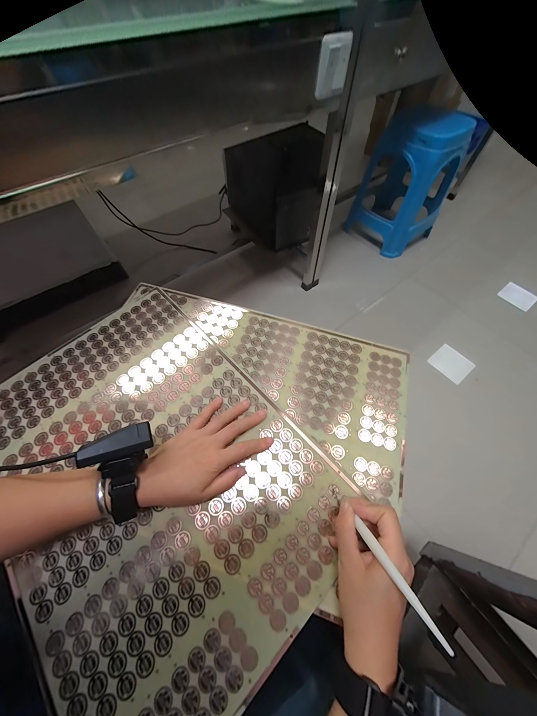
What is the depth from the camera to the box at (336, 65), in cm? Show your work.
Opposite edges: (338, 32), (328, 98)
Real span parallel to the image plane ≈ 14.6 cm
Span in pixels = √((338 - 328)² + (98 - 32)²) = 67 px
Focal length ≈ 240 px
Depth = focal length × real span / span in pixels = 240 × 14.6 / 67 = 52.3 cm
